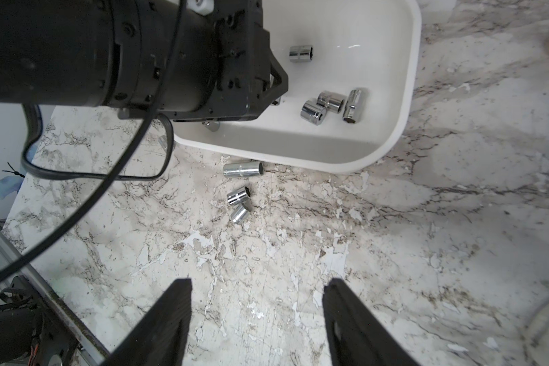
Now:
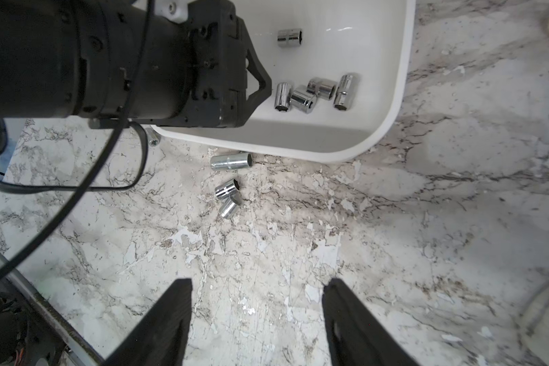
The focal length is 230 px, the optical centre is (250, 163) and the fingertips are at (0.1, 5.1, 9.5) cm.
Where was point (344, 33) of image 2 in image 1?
[353, 50]
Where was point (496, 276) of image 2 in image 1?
[502, 287]
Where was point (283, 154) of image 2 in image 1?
[293, 164]
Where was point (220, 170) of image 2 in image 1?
[232, 177]
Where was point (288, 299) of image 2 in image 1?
[296, 304]
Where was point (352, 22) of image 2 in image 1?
[361, 40]
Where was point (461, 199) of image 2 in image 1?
[466, 211]
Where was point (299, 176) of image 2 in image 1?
[308, 185]
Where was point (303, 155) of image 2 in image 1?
[312, 165]
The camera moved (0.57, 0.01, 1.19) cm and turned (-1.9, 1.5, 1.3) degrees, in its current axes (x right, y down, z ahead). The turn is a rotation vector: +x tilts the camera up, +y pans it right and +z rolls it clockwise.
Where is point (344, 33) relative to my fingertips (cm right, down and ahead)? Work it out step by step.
In image 1: (353, 50)
Lens distortion: small
With the camera's turn undone = (353, 50) rotated by (1.9, -1.5, -1.3) degrees = (345, 39)
Parallax in y = 39 - 33 = 6 px, too small to triangulate
Depth ~ 24.3 cm
Right of the camera ~ 9.9 cm
Down from the camera ~ -12.8 cm
From the fingertips = (right, down, depth) - fingertips = (9.9, -12.8, 24.3) - (0.1, 5.1, 9.5) = (9.8, -17.9, 14.8) cm
Would closing now pinch that exact spot? no
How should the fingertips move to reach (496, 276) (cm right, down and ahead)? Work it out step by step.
In image 1: (502, 287)
Lens distortion: small
With the camera's turn undone = (502, 287) rotated by (1.9, -1.5, -1.3) degrees = (488, 269)
Parallax in x = 488 - 496 = -8 px, too small to triangulate
Depth ~ 16.8 cm
Right of the camera ~ 18.0 cm
Down from the camera ~ 7.7 cm
From the fingertips = (right, down, depth) - fingertips = (18.0, 7.7, 16.8) - (0.1, 5.1, 9.5) = (17.9, 2.6, 7.3) cm
Would closing now pinch that exact spot? no
